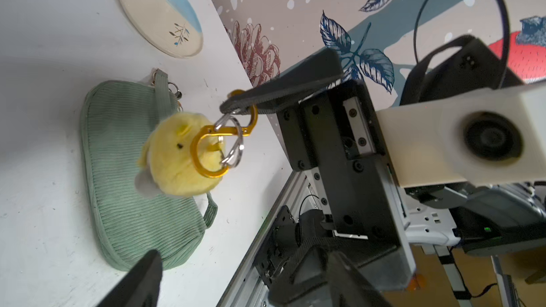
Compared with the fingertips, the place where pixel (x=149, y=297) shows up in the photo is lower.
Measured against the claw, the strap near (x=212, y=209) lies left.
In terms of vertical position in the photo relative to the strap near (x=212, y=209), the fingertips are further down.
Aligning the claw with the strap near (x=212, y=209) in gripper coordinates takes 6.0 cm left and 19.3 cm down.
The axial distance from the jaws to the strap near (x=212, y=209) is 22.5 cm.
